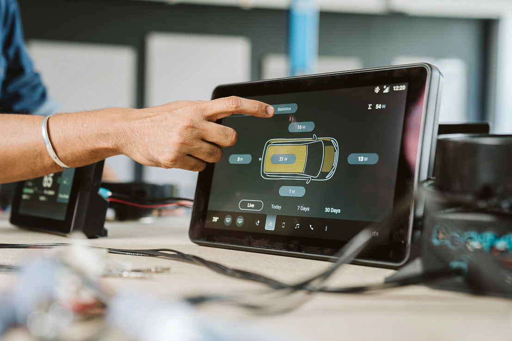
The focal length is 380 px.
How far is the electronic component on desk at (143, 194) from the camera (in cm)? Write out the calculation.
Endpoints: (100, 186), (176, 186)
Real size ~ 19.3 cm
Size in pixels = 176 - 100 = 76 px
Distance = focal length * real size / size in pixels = 380 * 19.3 / 76 = 96.5 cm
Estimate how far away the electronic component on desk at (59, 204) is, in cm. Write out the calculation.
Endpoints: (11, 204), (108, 204)
Real size ~ 17.9 cm
Size in pixels = 108 - 11 = 97 px
Distance = focal length * real size / size in pixels = 380 * 17.9 / 97 = 70.1 cm
